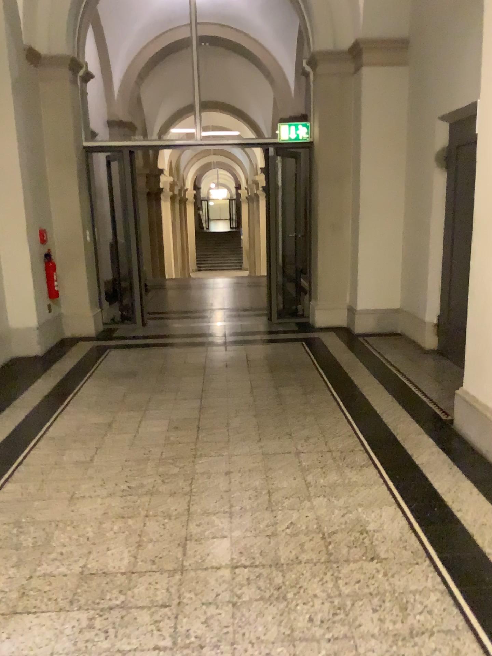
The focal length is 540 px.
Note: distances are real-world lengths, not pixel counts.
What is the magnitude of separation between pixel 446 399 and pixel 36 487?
2844 millimetres

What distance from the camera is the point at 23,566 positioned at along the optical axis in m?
2.24

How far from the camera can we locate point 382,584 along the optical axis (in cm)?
208

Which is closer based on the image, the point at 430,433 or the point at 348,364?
the point at 430,433

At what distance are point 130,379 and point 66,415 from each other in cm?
83

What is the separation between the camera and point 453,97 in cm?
438

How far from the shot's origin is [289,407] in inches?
154

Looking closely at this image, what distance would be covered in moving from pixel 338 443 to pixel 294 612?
1.46 m

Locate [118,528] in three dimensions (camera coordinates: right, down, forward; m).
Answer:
(-0.59, 0.92, 2.48)

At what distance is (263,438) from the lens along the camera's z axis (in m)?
3.41

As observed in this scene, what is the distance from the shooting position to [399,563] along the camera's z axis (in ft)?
7.21

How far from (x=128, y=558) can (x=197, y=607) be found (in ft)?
1.40

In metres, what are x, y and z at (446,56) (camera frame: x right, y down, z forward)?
(1.71, -2.31, 4.66)

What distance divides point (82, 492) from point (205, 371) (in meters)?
2.08

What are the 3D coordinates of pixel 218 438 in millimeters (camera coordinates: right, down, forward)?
(-184, 707, 3428)

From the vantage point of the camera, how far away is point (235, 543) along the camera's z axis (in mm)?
2354

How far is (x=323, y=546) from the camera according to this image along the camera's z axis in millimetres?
2322

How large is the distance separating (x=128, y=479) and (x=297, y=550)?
1072mm

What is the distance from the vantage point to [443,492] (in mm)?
2719
